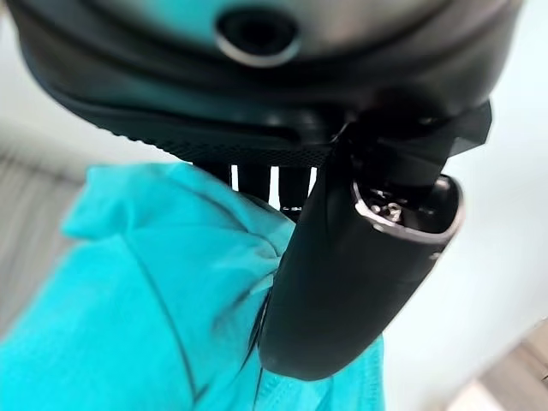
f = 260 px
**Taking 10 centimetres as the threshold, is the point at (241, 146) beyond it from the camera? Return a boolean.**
False

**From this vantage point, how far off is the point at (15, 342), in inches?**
About 2.8 inches

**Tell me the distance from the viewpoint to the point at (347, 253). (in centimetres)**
About 6.2 centimetres

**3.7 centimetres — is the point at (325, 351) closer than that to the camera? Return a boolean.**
False

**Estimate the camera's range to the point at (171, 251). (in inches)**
About 3.5 inches

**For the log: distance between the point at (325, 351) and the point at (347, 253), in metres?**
About 0.036 metres

